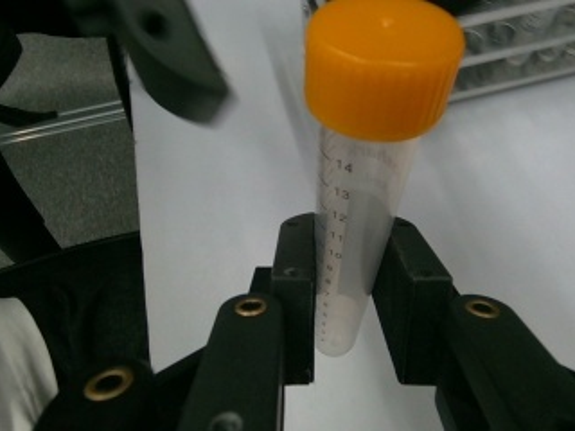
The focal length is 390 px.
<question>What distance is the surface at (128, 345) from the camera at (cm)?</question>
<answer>Looks like 31.9 cm.</answer>
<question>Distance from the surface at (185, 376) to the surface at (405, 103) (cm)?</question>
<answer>Roughly 5.5 cm.</answer>
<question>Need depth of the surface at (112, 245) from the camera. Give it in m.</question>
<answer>Somewhere near 0.416 m.</answer>
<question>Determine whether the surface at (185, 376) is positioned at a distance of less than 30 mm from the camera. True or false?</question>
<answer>false</answer>
